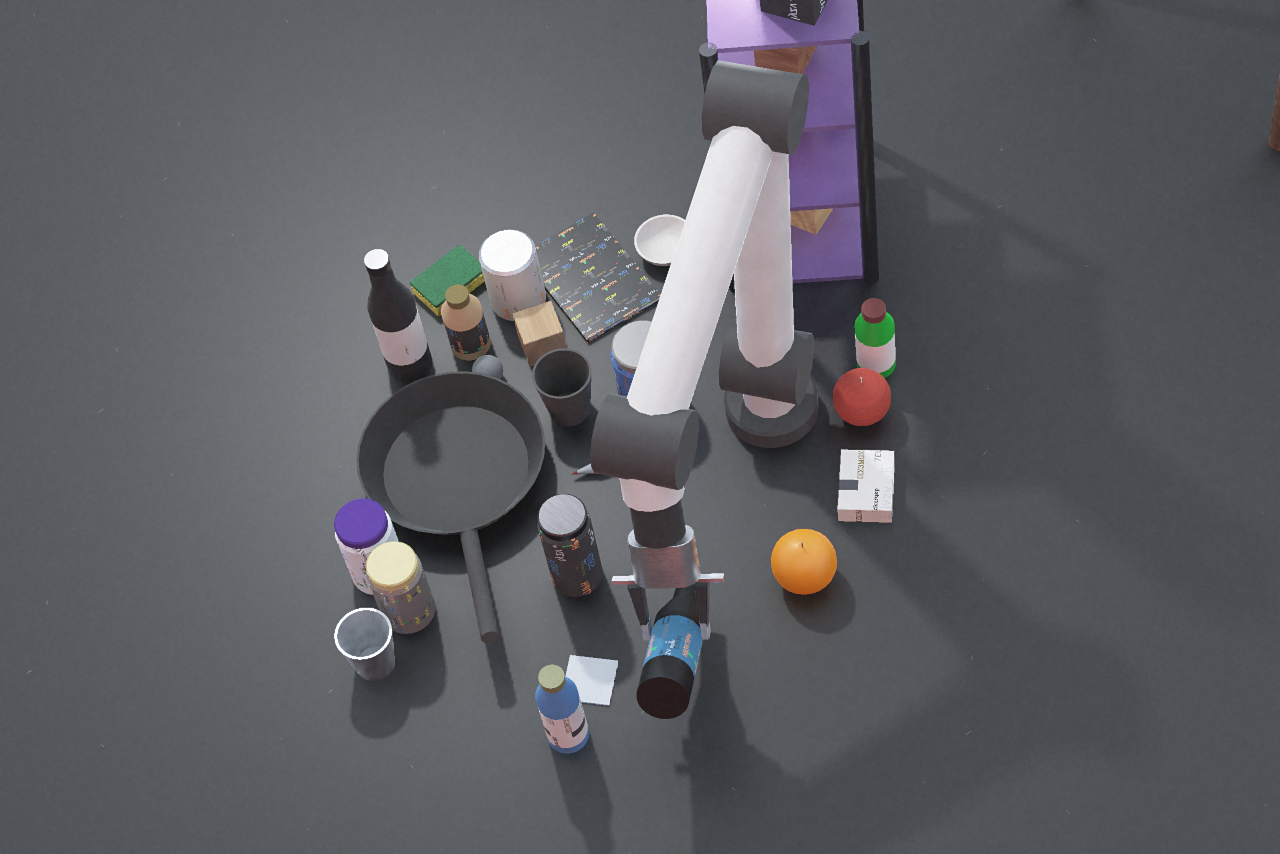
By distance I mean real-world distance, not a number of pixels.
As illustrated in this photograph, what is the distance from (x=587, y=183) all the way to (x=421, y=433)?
1.457ft

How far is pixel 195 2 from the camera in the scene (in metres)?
3.706

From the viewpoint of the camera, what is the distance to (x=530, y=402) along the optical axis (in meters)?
3.213

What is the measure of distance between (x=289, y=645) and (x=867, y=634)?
2.318 ft

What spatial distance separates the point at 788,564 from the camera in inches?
119.10

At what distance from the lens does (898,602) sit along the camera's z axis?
10.028ft

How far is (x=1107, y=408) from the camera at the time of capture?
10.409ft

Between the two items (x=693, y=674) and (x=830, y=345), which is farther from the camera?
(x=830, y=345)

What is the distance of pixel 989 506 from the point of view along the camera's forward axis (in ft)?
10.219

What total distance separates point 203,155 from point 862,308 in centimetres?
100.2

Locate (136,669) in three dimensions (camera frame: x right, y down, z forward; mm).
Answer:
(-619, 298, 3116)

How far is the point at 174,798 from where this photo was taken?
301.6 cm

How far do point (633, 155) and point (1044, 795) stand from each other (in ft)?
3.548

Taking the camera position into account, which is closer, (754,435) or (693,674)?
(693,674)

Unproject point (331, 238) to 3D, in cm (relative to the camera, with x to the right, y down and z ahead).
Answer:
(-41.9, -25.6, 344.5)

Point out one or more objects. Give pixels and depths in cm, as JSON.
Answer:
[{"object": "cup", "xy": [564, 385], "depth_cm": 325.5}, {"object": "sponge", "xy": [446, 277], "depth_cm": 335.8}]

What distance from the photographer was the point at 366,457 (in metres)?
3.208

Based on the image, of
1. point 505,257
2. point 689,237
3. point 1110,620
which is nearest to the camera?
point 689,237
